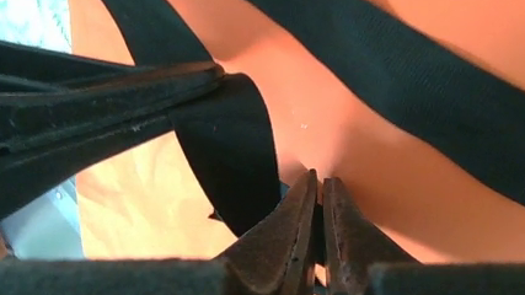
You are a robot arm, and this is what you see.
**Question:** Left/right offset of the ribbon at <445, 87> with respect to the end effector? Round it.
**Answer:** About 1 inch to the right, I think.

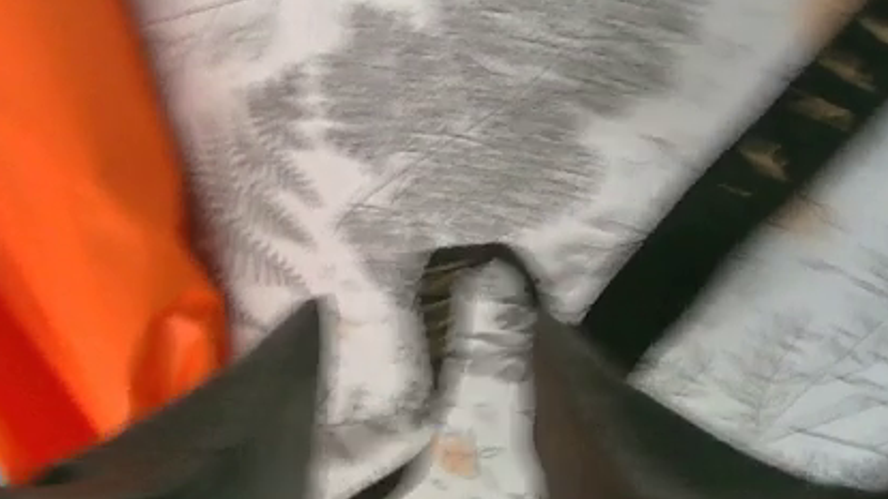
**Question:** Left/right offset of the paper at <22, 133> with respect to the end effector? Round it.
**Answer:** About 6 inches to the left, I think.

